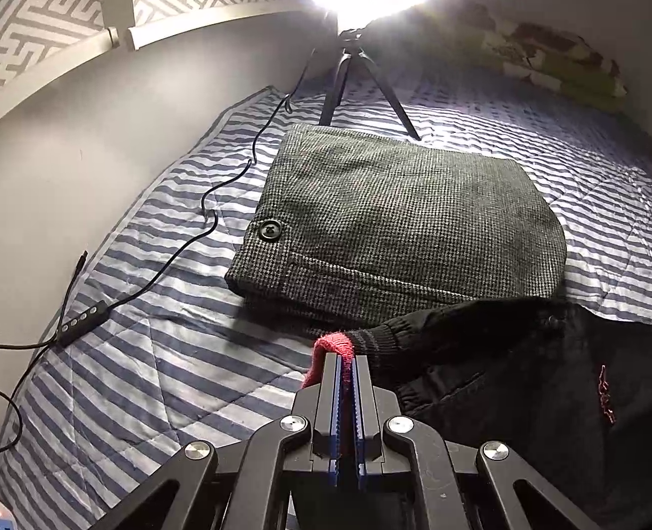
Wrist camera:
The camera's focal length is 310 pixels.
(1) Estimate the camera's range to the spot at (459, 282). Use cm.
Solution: 21.2
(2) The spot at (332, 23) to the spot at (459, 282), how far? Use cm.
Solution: 40.3
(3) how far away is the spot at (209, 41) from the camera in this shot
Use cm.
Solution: 40.3
